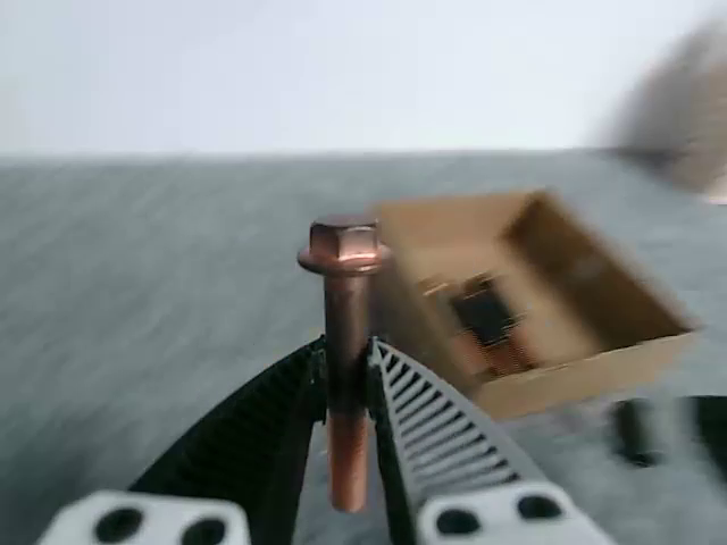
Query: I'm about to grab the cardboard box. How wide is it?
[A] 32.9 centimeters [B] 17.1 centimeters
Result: B
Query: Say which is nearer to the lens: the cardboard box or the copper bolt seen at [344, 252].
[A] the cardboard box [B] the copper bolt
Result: B
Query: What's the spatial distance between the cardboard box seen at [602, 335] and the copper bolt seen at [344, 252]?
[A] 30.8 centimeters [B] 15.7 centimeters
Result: A
